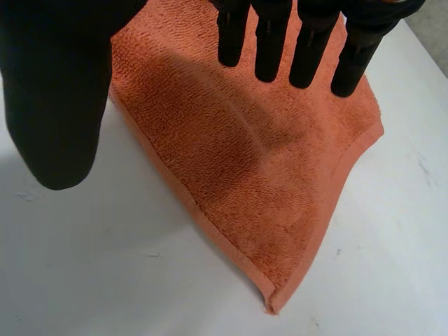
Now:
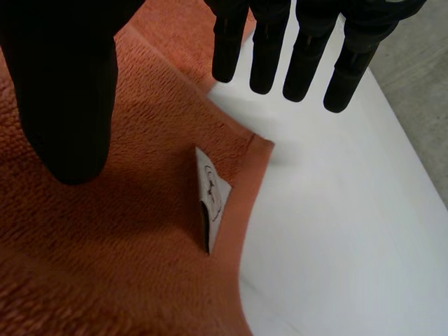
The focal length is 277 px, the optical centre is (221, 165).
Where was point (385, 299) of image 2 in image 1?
[377, 86]
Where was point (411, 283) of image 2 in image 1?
[394, 81]
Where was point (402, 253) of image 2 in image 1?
[385, 64]
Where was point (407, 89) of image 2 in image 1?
out of view
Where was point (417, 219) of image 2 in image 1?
[395, 46]
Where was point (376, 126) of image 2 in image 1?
out of view
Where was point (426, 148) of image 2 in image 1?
out of view
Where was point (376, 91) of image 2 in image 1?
out of view
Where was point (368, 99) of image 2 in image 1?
out of view
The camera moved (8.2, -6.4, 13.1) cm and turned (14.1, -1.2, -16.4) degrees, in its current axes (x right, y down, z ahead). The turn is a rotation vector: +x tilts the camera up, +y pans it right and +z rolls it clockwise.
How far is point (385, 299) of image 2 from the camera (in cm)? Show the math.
In image 1: (377, 86)
Lens distortion: small
With the camera's turn undone = (377, 86) rotated by (-14.1, 1.2, 16.4) degrees = (388, 202)
Disparity in y = 202 - 299 = -97 px
Pixels from centre = 202 - 165 = 37 px
Depth = (focal length × move down - pixels from centre × move ahead) / disparity = (277 × (-6.4) - 37 × 13.1) / (-97) = (-1772.8 - 484.7) / (-97) = -2257.5 / (-97) = 23.3 cm
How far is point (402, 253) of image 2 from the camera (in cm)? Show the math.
In image 1: (385, 64)
Lens distortion: small
With the camera's turn undone = (385, 64) rotated by (-14.1, 1.2, 16.4) degrees = (399, 183)
Disparity in y = 183 - 253 = -70 px
Pixels from centre = 183 - 165 = 18 px
Depth = (focal length × move down - pixels from centre × move ahead) / disparity = (277 × (-6.4) - 18 × 13.1) / (-70) = (-1772.8 - 235.8) / (-70) = -2008.6 / (-70) = 28.7 cm
